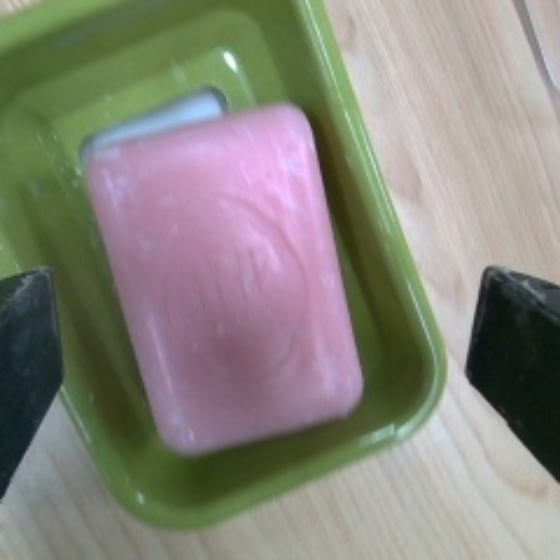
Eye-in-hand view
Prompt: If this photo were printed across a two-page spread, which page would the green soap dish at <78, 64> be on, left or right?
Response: left

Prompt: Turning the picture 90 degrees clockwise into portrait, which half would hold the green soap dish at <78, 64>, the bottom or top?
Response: top

